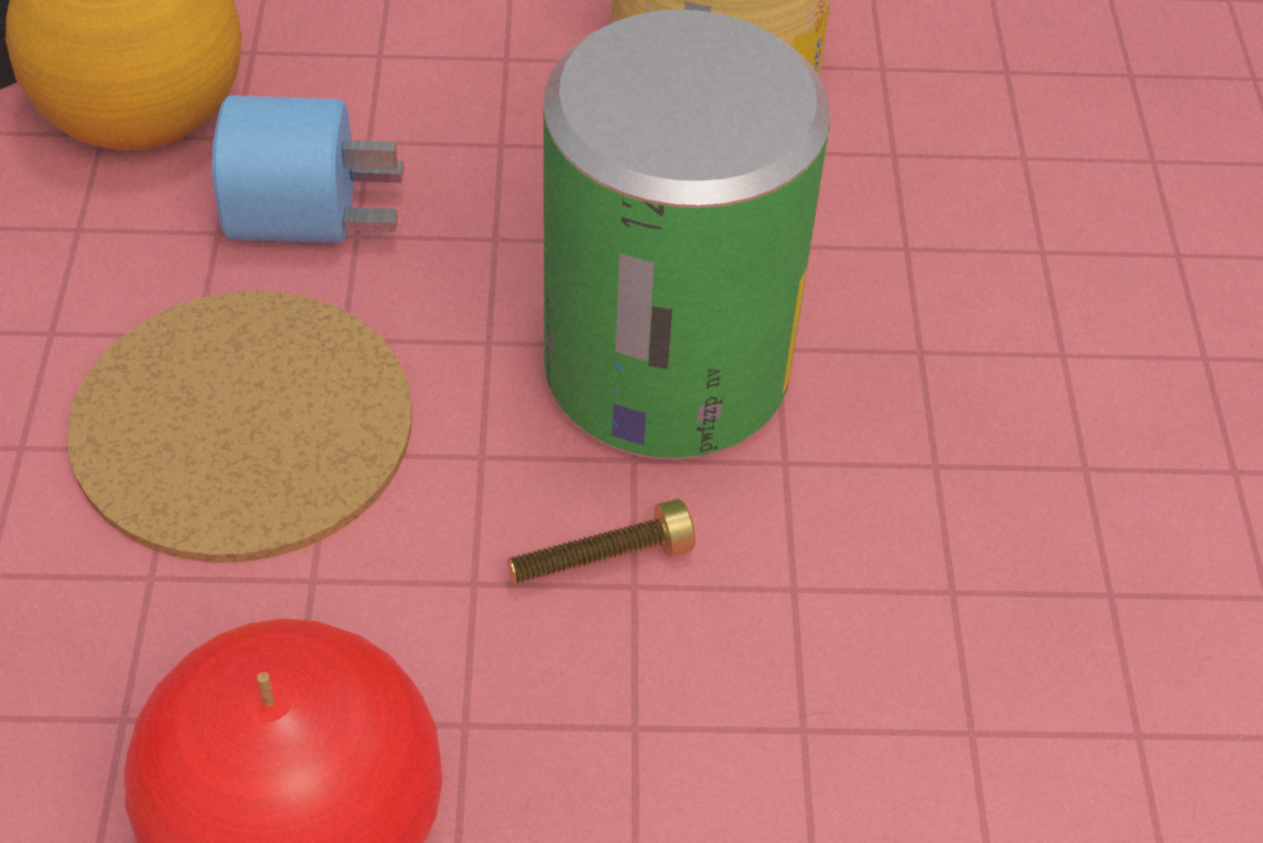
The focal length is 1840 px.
the bolt near [614, 543] distance to camera = 504 mm
the can near [677, 228] camera distance = 458 mm
the can near [677, 228]–the bolt near [614, 543] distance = 95 mm
estimated depth of the coaster near [240, 426] = 533 mm
farther one between the spot at pixel [566, 138] and the plug near [296, 171] = the plug near [296, 171]
viewer distance to the spot at pixel [628, 12] = 607 mm
lens-to-spot at pixel [686, 378] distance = 503 mm
